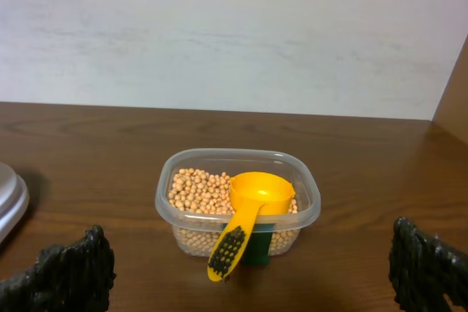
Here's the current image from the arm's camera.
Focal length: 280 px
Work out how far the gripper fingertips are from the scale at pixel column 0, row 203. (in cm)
Roughly 30.8 centimetres
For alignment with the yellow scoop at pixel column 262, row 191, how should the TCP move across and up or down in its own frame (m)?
0.017 metres to the right, 0.090 metres down
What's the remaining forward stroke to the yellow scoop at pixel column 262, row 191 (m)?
Roughly 0.185 metres
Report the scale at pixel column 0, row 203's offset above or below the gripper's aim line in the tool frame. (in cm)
8.9 centimetres down
